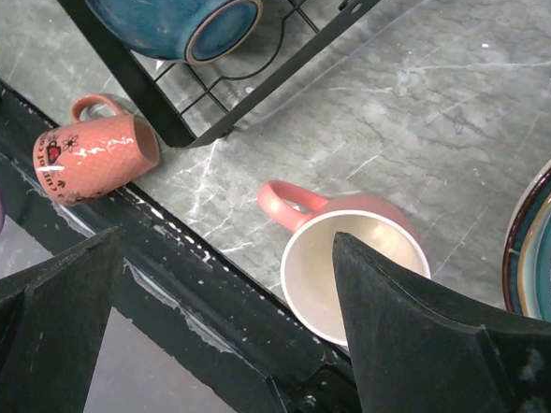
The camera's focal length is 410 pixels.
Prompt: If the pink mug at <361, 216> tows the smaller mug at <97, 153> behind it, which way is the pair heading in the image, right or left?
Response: right

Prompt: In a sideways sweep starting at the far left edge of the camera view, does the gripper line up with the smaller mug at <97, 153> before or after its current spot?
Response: before

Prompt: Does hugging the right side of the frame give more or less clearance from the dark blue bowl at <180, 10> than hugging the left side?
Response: more

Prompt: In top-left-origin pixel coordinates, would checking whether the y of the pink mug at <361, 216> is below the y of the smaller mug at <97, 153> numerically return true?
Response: no

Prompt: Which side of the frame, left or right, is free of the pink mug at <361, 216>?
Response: left

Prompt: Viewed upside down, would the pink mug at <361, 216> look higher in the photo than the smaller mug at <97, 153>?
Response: yes

